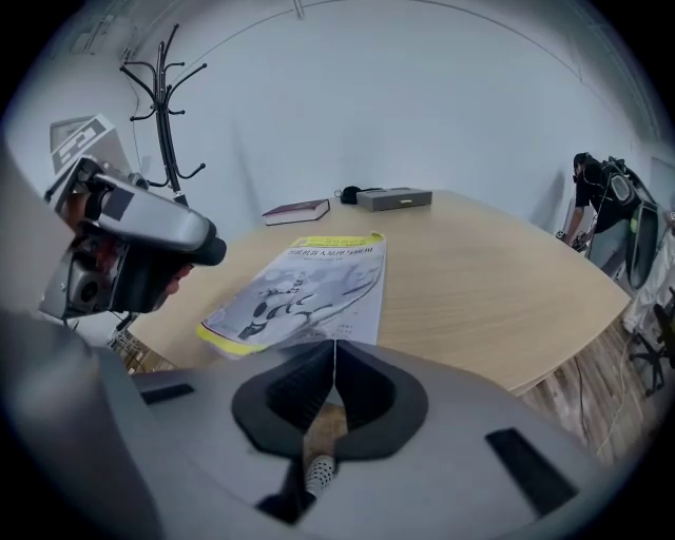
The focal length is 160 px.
Order the book @ column 306, row 289 and point column 341, row 146 by distance to the camera: which is closest?
the book @ column 306, row 289
I'd like the distance from the camera to point column 342, row 162.
32.8 in
Which is nearer to the camera, would you say: point column 338, row 160 or point column 306, row 269?
point column 306, row 269
Calculate the distance from point column 342, row 162 to the book @ column 306, row 289.
35.2 in
Please determine how far apart point column 344, row 148 and point column 306, row 269 are.
34.3 in
From point column 338, row 160, how far is point column 341, row 146?
3.4 in
Say which is more distant from the camera: point column 344, row 148 or point column 448, row 269.
point column 344, row 148
Distance of point column 329, row 150 from the lens?
31.5 in
